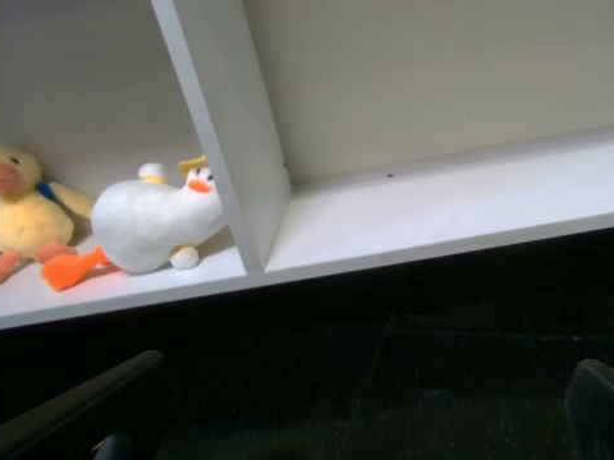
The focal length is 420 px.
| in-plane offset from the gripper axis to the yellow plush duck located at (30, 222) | 322 mm left / 101 mm down. |
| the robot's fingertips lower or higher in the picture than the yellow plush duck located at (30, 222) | Lower. |
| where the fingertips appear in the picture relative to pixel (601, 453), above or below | Above. |
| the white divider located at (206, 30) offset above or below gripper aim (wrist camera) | 62 mm up. |
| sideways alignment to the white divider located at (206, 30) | 116 mm left. |
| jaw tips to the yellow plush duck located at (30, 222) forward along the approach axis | 267 mm. |
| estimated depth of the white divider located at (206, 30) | 283 mm. |
